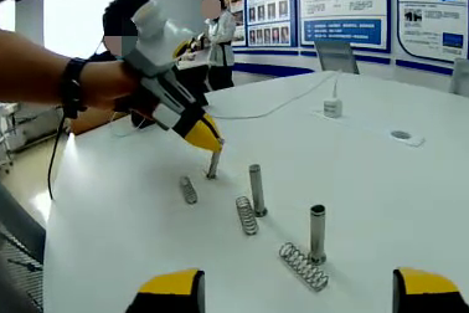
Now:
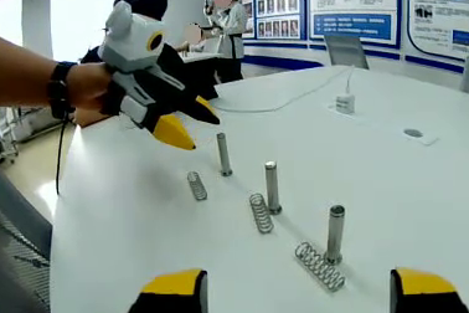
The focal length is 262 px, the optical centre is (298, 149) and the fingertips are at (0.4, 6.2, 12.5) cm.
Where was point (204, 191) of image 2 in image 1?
[195, 195]
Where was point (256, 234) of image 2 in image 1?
[242, 235]
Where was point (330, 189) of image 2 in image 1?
[315, 189]
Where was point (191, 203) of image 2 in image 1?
[182, 206]
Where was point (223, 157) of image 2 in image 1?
[214, 161]
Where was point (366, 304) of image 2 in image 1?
[350, 303]
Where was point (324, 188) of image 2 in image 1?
[309, 188]
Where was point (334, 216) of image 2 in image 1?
[315, 215]
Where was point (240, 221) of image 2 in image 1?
[228, 224]
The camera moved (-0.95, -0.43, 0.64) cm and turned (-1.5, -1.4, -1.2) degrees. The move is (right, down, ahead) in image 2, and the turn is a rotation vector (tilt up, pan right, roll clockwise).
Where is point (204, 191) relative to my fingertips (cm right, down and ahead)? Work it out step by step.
Same point in image 1: (195, 195)
Lens distortion: small
With the camera's turn undone = (195, 195) rotated by (1.5, 1.4, 1.2) degrees = (202, 186)
Parallax in y = 186 − 191 = -5 px, too small to triangulate
Estimated depth ≈ 29.9 cm
Right of the camera ≈ -11.4 cm
Down from the camera ≈ 5.1 cm
From the fingertips = (right, down, depth) − fingertips = (-11.4, 5.1, 29.9) − (0.4, 6.2, 12.5) = (-11.8, -1.1, 17.4) cm
Between the fingers? no
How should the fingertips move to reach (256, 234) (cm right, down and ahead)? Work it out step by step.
Same point in image 1: (242, 235)
Lens distortion: small
With the camera's turn undone = (242, 235) rotated by (1.5, 1.4, 1.2) degrees = (247, 226)
Parallax in x = 247 − 256 = -9 px, too small to triangulate
Estimated depth ≈ 24.4 cm
Right of the camera ≈ -4.1 cm
Down from the camera ≈ 8.3 cm
From the fingertips = (right, down, depth) − fingertips = (-4.1, 8.3, 24.4) − (0.4, 6.2, 12.5) = (-4.5, 2.1, 11.9) cm
Between the fingers? no
